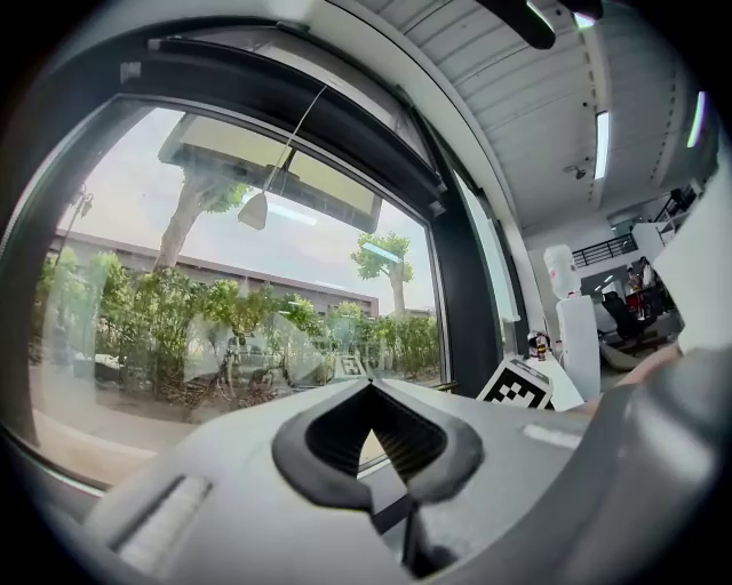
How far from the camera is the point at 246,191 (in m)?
0.227

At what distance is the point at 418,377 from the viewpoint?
0.378 metres

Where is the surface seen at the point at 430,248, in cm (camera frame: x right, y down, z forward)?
(18.1, -13.4, 49.1)

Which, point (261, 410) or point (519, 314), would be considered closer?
point (261, 410)

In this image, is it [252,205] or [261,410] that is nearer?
[261,410]

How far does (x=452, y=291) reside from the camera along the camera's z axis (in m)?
0.434

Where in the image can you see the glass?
[207,298]

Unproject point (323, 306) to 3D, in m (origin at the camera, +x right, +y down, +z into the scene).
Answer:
(-0.081, 0.023, 0.290)

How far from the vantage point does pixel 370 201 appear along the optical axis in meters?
0.388

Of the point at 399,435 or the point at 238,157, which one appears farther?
the point at 238,157

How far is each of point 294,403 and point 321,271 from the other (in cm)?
25.1

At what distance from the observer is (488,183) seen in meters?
1.818

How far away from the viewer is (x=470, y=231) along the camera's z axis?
1.327 feet

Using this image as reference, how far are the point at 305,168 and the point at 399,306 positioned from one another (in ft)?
1.183

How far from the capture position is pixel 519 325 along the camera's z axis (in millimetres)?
1466

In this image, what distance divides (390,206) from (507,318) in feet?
5.039

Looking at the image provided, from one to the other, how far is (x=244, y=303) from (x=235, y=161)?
251 millimetres

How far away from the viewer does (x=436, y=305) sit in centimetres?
45.2
